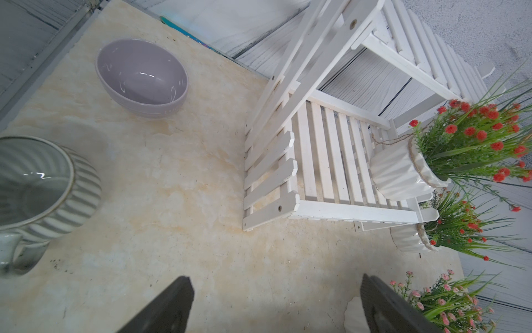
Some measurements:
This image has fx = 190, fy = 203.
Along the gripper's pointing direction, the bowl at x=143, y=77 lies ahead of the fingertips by 0.287 m.
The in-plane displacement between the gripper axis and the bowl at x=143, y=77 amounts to 0.217 m to the left and 0.085 m up.
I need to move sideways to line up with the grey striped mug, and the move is 0.271 m to the left.
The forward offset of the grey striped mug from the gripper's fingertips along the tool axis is 0.134 m.
